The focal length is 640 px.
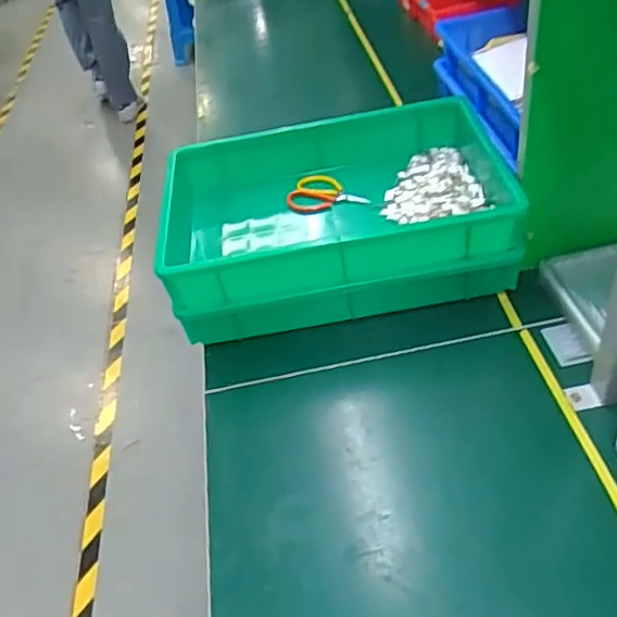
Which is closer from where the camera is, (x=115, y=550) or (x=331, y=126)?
(x=331, y=126)

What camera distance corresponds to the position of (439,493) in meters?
0.652

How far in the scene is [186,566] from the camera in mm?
1696

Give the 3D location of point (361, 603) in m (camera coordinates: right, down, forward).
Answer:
(0.048, 0.266, 0.579)

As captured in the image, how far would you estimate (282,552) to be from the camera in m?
0.610

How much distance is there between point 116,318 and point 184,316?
1.482 meters

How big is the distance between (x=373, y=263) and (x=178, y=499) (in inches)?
47.88

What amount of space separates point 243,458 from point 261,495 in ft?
0.166

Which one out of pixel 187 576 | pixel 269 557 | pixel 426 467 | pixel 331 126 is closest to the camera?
pixel 269 557

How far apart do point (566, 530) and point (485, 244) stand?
0.319m

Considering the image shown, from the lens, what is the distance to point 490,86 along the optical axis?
36.65 inches

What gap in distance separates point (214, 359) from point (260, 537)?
0.890 feet

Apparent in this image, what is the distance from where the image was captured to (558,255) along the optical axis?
2.681 feet

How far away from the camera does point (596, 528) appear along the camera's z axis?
2.105ft

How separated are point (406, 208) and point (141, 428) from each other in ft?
3.883

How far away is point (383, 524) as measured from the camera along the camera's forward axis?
2.077ft

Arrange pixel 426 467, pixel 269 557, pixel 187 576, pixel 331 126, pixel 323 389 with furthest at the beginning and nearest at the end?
pixel 187 576 > pixel 331 126 > pixel 323 389 > pixel 426 467 > pixel 269 557

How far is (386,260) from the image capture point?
2.462 feet

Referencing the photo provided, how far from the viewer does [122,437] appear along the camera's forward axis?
5.802ft

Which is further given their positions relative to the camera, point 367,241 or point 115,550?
point 115,550

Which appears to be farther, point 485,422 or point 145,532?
point 145,532

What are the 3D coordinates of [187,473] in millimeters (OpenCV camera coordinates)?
(-332, 452, 1762)

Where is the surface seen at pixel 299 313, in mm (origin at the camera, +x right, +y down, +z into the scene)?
(-12, 6, 805)
